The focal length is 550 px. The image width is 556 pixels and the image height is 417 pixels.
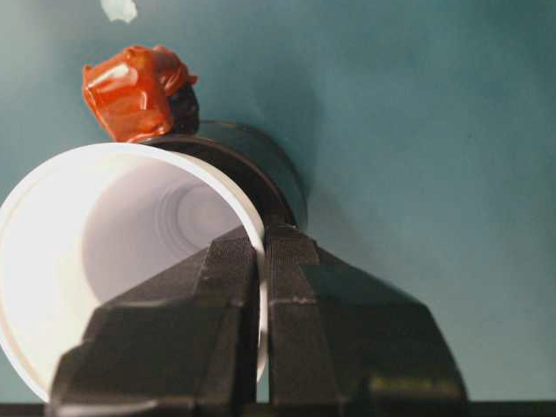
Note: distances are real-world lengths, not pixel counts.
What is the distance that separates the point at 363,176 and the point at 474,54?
2.46 inches

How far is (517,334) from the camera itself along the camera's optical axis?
235mm

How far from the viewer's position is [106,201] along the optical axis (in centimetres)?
15.2

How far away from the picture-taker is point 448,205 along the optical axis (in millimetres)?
224

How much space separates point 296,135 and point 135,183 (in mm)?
85

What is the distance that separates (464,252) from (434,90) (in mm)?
68

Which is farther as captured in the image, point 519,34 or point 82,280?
point 519,34

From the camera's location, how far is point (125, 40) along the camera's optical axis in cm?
22.1

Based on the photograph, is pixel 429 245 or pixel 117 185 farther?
pixel 429 245

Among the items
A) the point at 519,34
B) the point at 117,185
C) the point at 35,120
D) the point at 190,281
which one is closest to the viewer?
the point at 190,281

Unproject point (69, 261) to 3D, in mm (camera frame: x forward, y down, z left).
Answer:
(148, 14, 56)

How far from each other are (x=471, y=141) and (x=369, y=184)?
0.142 feet

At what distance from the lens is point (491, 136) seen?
0.215 m

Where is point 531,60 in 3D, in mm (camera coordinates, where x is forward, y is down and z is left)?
(207, -56, -96)

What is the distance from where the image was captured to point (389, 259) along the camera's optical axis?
0.232 meters

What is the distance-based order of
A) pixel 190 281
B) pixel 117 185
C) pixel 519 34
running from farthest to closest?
pixel 519 34 > pixel 117 185 > pixel 190 281

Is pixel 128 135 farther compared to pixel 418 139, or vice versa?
pixel 418 139

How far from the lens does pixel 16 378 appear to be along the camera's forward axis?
26.4cm

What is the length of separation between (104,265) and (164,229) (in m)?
0.027

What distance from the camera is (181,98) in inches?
6.94

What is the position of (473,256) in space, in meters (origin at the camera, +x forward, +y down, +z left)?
(0.228, 0.020, -0.082)

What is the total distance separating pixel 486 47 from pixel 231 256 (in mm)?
159

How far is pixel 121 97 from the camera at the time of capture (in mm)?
149
